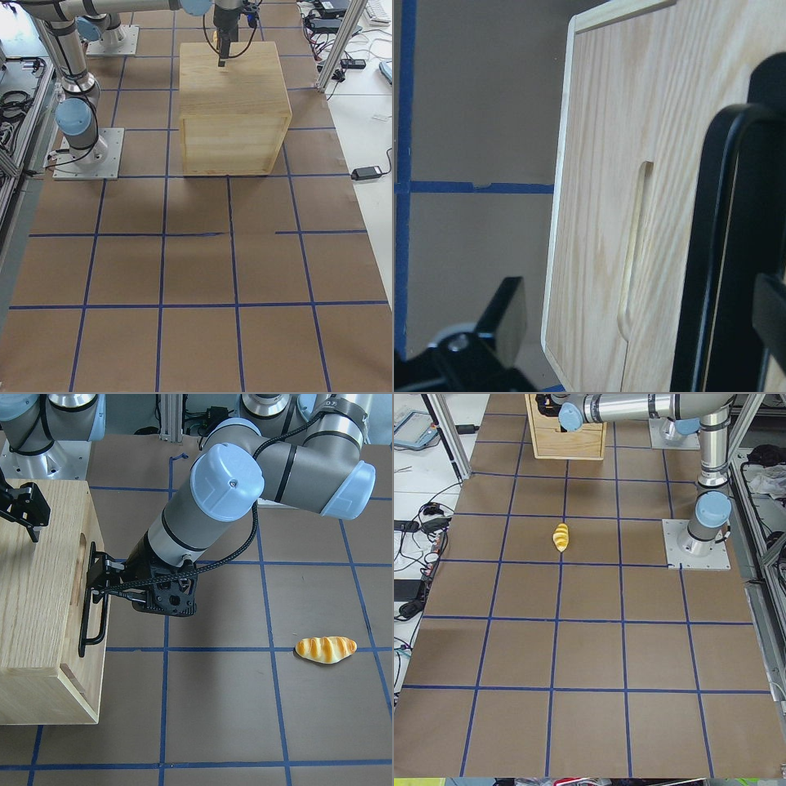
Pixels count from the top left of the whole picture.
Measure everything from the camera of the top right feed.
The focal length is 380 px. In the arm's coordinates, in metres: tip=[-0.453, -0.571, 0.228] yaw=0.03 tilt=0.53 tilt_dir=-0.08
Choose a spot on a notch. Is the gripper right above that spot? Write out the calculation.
Notch: at (633, 244)
Spot straight below the gripper: (504, 183)
Gap right in the image ~ 0.045 m
Gap up in the image ~ -0.016 m
Image right, in the arm's axes = (cos(yaw), sin(yaw)) = (cos(0.03), sin(0.03)) = (1.000, 0.030)
Image up, in the arm's axes = (-sin(yaw), cos(yaw)) = (-0.030, 1.000)
Move = gap right * image right + gap up * image up = 0.045 * (1.000, 0.030) + (-0.016) * (-0.030, 1.000) = (0.045, -0.015) m
Goal = tip + move = (-0.453, -0.571) + (0.045, -0.015) = (-0.408, -0.586) m
Distance to move = sqrt(0.045**2 + (-0.015)**2) = 0.047 m
Lined up (within 0.02 m)? 0.047 >= 0.02, so no
